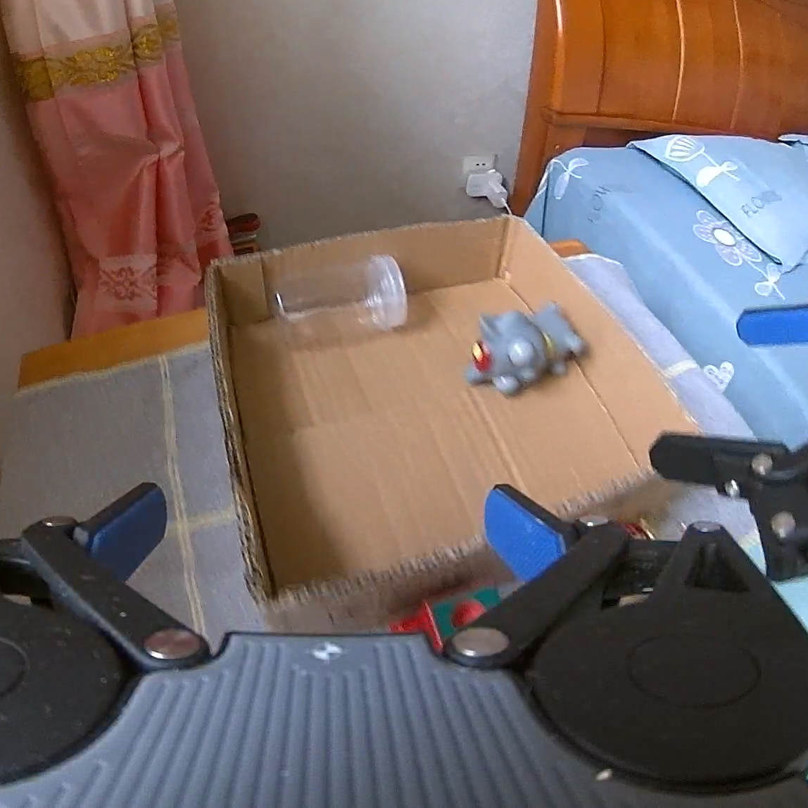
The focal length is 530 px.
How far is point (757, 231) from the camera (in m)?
0.664
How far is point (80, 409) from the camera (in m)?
0.351
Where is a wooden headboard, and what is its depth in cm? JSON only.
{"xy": [674, 21], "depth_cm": 74.7}
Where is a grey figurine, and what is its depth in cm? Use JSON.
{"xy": [517, 348], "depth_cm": 30.5}
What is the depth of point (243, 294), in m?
0.371
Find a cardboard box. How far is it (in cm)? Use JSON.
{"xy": [365, 453], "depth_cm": 30.4}
